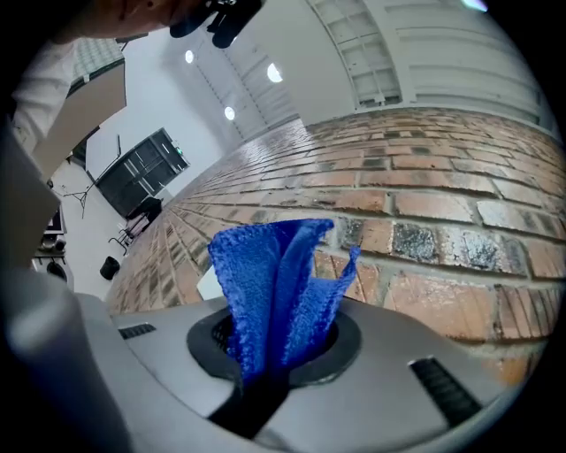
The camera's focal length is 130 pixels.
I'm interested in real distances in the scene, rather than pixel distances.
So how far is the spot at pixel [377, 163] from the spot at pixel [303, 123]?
Roughly 92.8 cm.
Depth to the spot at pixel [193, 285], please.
Roughly 20.8 cm.
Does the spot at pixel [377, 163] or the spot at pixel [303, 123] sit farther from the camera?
The spot at pixel [303, 123].
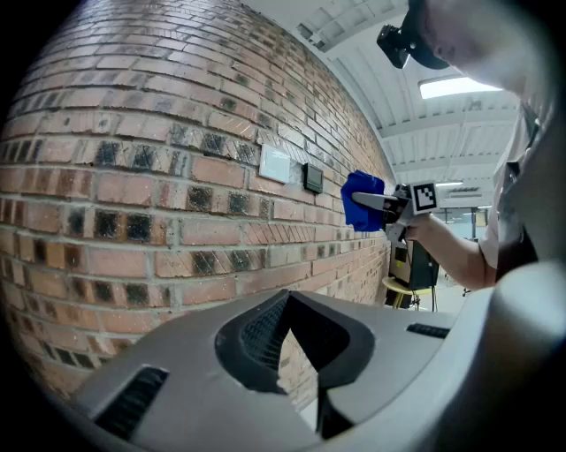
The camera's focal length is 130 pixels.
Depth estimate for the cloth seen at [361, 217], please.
Roughly 27.5 cm.
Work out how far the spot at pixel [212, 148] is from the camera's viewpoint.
Roughly 23.4 cm.
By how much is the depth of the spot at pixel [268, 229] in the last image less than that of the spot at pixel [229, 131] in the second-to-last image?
350.8 cm.
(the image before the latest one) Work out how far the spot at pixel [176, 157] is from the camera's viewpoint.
Roughly 315.3 cm.
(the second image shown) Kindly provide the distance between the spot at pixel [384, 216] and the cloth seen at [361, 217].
Roughly 6.5 cm.
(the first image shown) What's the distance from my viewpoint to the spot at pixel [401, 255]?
Roughly 10.4 cm.
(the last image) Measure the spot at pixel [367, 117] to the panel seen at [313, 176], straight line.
Roughly 152.6 cm.
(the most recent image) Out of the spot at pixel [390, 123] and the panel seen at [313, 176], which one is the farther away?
The spot at pixel [390, 123].
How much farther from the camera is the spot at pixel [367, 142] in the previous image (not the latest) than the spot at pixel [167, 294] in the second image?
11.6 cm.
